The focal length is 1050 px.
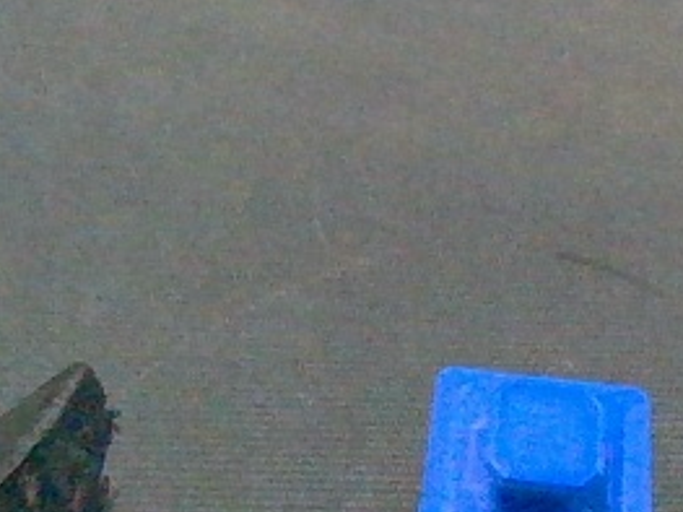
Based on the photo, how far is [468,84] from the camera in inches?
15.34

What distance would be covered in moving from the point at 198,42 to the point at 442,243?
13.9 cm

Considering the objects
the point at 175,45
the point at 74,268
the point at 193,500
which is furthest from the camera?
the point at 175,45

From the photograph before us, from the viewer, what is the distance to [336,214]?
35.1cm

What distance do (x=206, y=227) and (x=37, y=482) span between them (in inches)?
10.25

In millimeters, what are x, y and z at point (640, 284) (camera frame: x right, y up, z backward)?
(94, -9, -325)

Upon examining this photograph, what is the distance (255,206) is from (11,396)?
0.09 metres

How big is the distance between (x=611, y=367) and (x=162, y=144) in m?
0.17

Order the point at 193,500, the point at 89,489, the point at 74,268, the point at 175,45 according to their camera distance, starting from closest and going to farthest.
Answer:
the point at 89,489, the point at 193,500, the point at 74,268, the point at 175,45

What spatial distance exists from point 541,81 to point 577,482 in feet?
0.75

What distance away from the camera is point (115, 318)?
0.33m

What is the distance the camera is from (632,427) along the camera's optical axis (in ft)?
0.70

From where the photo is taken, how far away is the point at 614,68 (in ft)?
1.28

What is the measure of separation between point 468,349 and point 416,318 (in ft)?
0.06

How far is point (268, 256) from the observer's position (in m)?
0.34

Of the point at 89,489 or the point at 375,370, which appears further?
the point at 375,370

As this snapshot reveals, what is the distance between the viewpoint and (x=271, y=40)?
411 mm

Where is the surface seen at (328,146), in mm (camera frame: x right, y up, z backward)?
(-4, 39, -372)

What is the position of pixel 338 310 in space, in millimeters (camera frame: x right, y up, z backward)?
(0, -16, -325)

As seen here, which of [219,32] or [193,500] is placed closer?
[193,500]

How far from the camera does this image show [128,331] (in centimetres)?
32.7

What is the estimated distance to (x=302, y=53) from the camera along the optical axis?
405mm

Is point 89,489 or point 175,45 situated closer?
point 89,489
